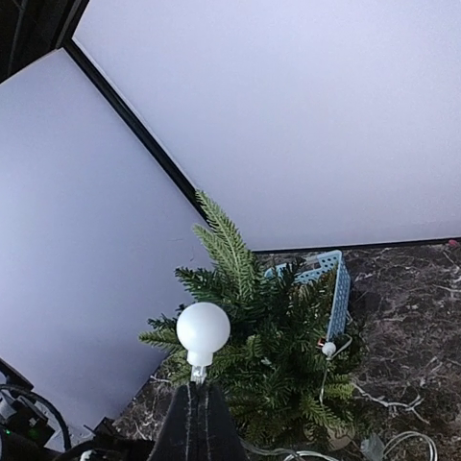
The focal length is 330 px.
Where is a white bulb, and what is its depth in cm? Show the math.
Position in the image: (204, 327)
Endpoints: (182, 342), (229, 323)
Size in the image = √((229 - 182)² + (342 - 323)²) = 51 px
Real size ≈ 1.6 cm
Depth = focal length × real size / size in the image = 330 × 1.6 / 51 = 10.4 cm
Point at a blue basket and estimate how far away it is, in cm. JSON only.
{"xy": [326, 259], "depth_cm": 71.3}
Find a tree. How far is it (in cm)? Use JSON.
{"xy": [273, 399], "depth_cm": 26.8}
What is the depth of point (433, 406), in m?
0.365
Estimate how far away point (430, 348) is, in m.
0.444
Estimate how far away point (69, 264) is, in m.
0.867
